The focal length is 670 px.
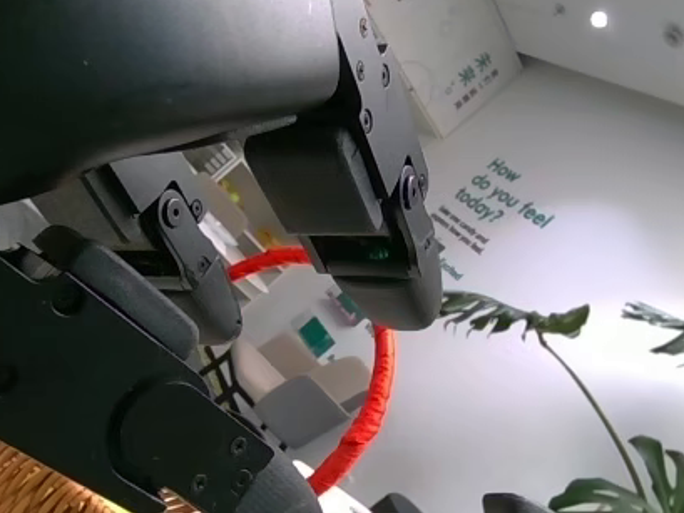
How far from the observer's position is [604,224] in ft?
10.700

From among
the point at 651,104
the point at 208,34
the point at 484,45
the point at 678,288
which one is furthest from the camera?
the point at 484,45

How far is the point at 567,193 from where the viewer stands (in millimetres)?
3484

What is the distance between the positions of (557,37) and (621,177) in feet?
3.224

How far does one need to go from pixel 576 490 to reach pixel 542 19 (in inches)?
114.94

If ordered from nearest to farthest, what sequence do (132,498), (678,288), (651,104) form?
1. (132,498)
2. (678,288)
3. (651,104)

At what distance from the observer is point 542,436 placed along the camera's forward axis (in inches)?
110.52

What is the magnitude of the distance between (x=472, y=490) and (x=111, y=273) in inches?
116.85

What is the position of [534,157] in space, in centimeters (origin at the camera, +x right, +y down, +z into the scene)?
(107.7, -55.3, 374.4)

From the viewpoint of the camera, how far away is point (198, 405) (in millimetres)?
102

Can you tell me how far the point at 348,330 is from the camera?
3620mm

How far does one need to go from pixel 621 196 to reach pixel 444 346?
1.155 meters

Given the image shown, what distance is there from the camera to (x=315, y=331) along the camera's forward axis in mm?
3736

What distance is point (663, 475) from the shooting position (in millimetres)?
1587

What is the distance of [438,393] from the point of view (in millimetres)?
3156

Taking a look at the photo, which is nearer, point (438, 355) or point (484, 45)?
point (438, 355)

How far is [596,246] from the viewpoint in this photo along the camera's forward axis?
126.61 inches

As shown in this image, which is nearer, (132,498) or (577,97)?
(132,498)

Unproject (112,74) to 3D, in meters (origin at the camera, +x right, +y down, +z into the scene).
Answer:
(-0.022, -0.017, 0.063)

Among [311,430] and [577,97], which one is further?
[577,97]

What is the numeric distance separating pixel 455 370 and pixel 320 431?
2.331 feet

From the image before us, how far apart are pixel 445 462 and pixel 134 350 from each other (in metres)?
3.037

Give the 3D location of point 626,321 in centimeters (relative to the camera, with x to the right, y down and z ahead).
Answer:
(125.3, 28.9, 292.4)
